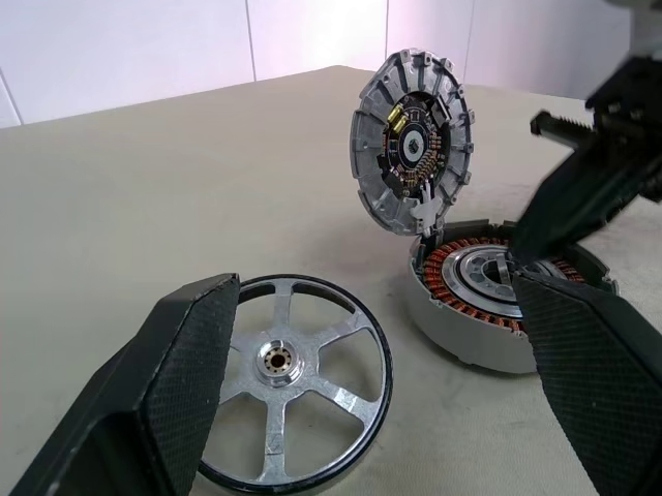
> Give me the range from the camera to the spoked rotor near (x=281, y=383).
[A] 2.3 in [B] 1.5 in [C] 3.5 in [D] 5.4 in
D
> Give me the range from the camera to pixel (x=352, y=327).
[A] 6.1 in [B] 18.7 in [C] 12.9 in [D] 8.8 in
A
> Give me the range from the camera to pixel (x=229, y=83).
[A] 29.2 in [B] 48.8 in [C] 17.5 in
A
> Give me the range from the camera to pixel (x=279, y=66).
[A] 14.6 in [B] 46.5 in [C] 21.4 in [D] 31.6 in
D
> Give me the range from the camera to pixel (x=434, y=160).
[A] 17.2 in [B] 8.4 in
B
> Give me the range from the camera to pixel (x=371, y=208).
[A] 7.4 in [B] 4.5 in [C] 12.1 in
A
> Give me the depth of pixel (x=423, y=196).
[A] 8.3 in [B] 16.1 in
A
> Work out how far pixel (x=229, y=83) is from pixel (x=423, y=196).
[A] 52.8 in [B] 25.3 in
B
